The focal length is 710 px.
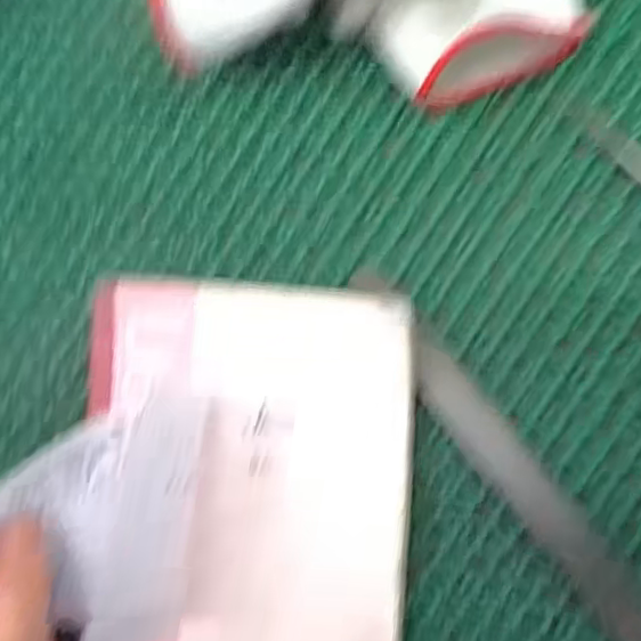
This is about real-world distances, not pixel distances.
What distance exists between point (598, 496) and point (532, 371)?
0.058 m

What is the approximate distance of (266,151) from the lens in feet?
1.072

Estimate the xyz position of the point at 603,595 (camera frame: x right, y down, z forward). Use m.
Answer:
(0.118, 0.114, 0.293)

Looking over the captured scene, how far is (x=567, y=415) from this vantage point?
0.957 feet

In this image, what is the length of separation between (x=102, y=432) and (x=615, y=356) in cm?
22.6

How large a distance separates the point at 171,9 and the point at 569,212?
0.182 m

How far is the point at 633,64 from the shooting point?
27.1 centimetres

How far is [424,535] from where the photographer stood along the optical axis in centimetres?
31.5

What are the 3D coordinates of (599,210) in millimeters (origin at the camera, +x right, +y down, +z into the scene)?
(117, -46, 281)

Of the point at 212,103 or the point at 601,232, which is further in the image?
the point at 212,103

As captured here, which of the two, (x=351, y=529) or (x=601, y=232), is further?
(x=351, y=529)

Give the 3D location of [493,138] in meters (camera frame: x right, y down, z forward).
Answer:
(0.075, -0.079, 0.293)

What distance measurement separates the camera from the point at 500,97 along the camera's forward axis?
0.290m

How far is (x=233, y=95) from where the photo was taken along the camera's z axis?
32.9cm

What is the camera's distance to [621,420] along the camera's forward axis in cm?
28.5

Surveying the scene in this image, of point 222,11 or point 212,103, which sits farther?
point 212,103

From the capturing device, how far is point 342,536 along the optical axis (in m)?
0.314

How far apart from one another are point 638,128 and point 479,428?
14.3cm

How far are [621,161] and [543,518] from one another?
0.153m

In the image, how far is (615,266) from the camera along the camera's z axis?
11.04 inches

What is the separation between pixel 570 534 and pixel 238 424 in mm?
150
